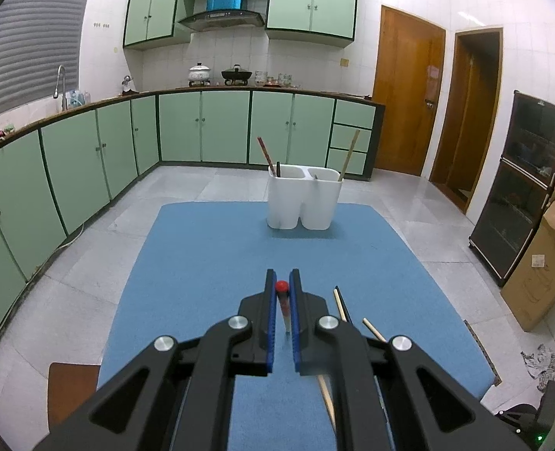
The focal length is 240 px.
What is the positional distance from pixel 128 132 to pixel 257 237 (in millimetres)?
1755

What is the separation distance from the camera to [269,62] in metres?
2.081

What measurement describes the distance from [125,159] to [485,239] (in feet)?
9.138

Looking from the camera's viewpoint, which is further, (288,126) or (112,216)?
(288,126)

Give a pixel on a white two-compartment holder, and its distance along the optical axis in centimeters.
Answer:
(304, 202), 49.1 centimeters

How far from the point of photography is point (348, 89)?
2.194 m

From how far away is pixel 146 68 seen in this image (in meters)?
2.065

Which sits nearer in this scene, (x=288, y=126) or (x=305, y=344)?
(x=305, y=344)

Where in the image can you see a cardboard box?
(547, 264)

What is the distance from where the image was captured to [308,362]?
0.067m

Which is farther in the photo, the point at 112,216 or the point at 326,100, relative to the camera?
the point at 326,100

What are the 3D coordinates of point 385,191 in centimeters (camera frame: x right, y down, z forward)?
(102.0, -31.3, 205.8)

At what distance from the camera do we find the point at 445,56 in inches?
68.99

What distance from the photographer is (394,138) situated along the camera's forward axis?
8.041 feet

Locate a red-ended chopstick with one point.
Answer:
[283, 303]

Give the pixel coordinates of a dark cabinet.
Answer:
(524, 198)

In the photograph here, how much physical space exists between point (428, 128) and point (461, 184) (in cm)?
91.4

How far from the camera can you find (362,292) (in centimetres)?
37.7

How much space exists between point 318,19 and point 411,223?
191.4 cm

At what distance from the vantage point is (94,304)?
78.7cm

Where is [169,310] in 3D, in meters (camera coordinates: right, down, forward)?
(-0.163, 0.128, 0.315)
